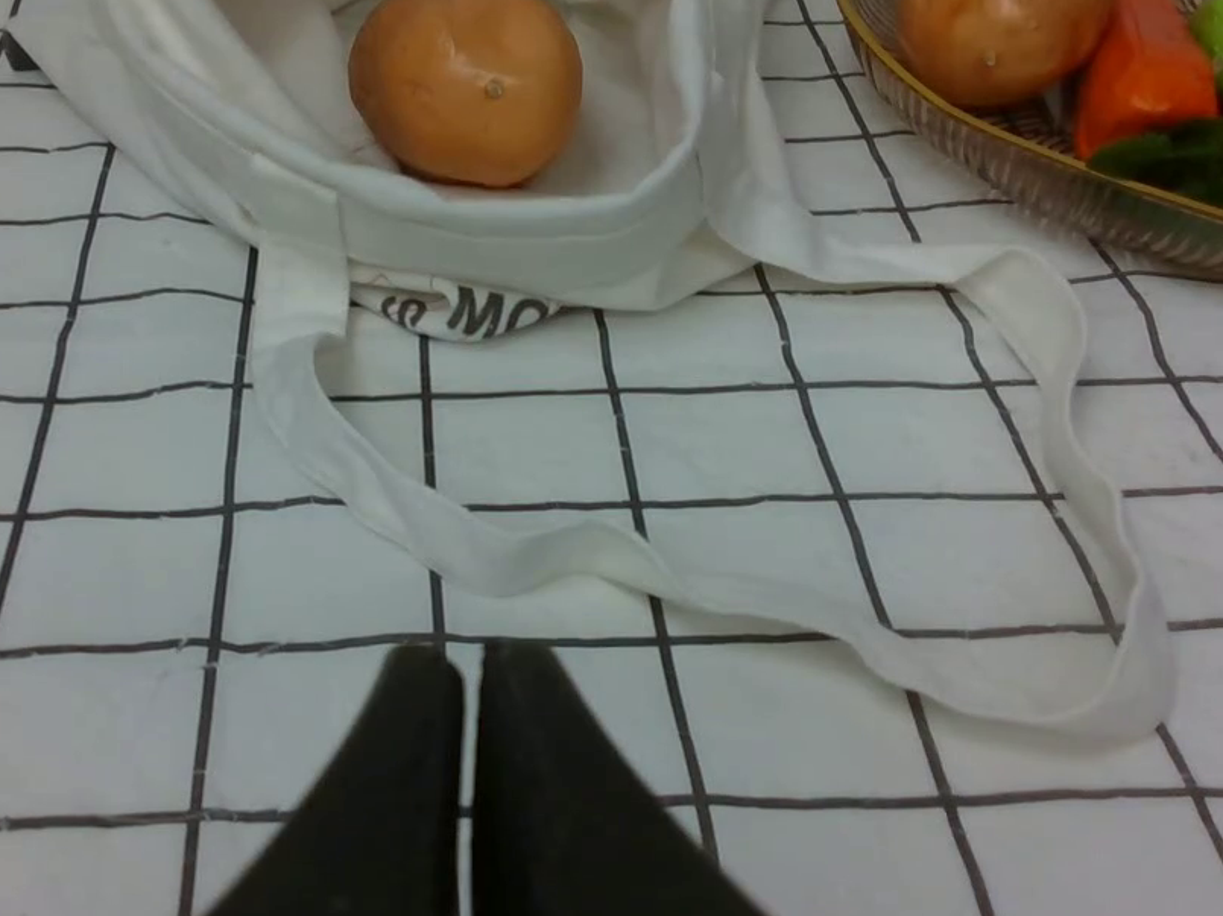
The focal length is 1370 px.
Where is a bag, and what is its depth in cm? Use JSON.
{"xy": [512, 219], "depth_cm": 32.7}
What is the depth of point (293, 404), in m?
0.331
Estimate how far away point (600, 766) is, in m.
0.093
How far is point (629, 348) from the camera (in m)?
0.362
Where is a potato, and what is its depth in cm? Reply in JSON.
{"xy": [465, 73], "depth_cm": 36.4}
